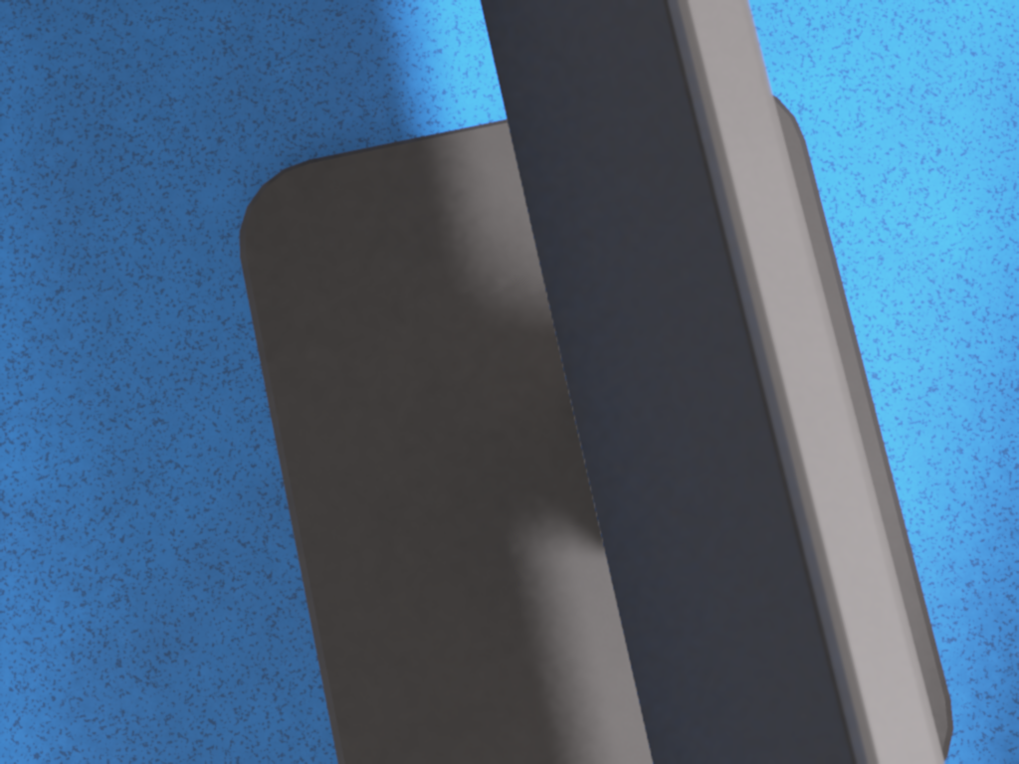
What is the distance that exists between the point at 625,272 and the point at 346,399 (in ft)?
0.995

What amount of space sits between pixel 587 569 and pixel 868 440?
8.8 cm

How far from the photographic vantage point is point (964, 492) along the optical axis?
70.9 centimetres

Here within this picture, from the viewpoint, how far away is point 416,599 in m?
0.694

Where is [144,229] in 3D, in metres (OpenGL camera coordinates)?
(-0.108, 0.045, -0.734)

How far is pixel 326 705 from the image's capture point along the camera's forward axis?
2.259ft

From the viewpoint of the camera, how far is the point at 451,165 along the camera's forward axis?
0.727 m

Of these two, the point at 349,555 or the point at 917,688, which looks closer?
the point at 917,688

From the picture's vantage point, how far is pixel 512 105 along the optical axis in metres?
0.616

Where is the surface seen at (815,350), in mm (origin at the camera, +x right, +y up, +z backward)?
(34, 3, -274)

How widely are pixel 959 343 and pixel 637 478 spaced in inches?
10.52

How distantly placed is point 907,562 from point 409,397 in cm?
14.9

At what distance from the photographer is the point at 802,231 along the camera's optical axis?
0.278m

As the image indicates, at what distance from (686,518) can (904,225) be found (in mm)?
350

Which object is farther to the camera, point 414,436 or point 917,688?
point 414,436

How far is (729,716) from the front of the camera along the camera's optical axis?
39.5 centimetres

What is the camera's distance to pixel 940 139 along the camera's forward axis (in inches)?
29.01

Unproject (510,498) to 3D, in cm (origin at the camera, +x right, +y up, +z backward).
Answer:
(0.0, -3.3, -70.1)

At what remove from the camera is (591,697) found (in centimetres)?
68.6

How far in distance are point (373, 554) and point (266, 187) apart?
0.376 ft
